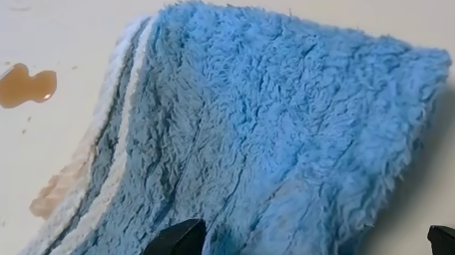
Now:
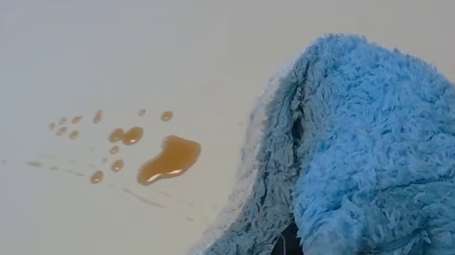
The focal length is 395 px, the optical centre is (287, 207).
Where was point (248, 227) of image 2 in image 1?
moved
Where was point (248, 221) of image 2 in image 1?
moved
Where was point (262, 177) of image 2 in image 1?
moved
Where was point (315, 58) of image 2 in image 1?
moved
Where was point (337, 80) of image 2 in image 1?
moved
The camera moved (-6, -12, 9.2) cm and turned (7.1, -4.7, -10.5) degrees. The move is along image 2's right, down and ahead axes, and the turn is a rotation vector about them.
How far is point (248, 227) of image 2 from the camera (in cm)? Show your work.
In image 1: it moved, so can't triangulate
Depth ≈ 11.6 cm
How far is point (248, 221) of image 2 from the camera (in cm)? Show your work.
In image 1: it moved, so can't triangulate
Depth ≈ 11.7 cm
